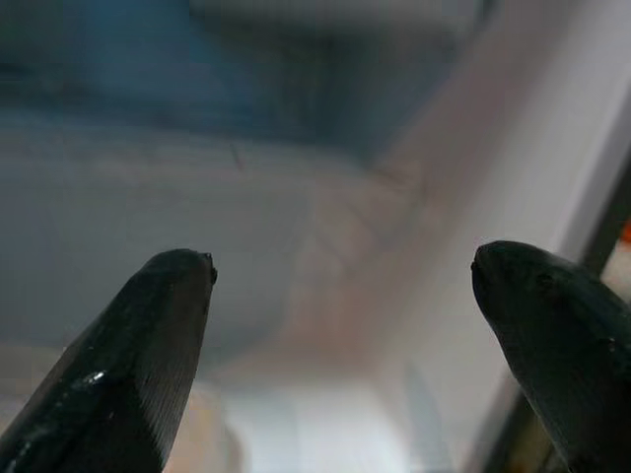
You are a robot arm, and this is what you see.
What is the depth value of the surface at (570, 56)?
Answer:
It's roughly 16.9cm from the lens.
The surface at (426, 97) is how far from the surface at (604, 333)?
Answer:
Around 22.3cm.
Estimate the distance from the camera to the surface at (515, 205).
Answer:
Maybe 19.1cm.
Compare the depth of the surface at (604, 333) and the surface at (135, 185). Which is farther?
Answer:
The surface at (135, 185) is farther.
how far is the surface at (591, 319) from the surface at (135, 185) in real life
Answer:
Just about 27.5cm.
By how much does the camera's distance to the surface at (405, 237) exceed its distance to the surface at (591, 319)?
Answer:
Around 20.9cm, I think.
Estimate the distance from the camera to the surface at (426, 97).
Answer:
The camera is 25.8cm from the surface at (426, 97).
